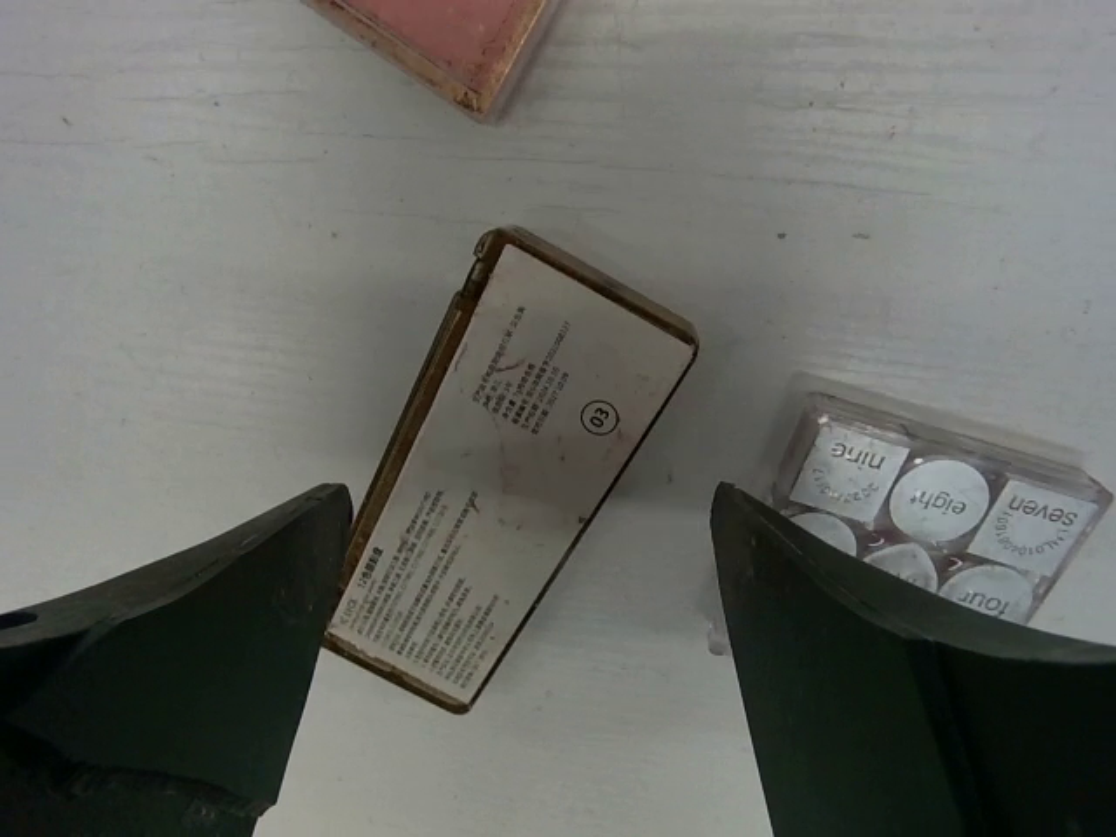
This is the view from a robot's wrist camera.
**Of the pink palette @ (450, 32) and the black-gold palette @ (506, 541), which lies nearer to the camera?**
the pink palette

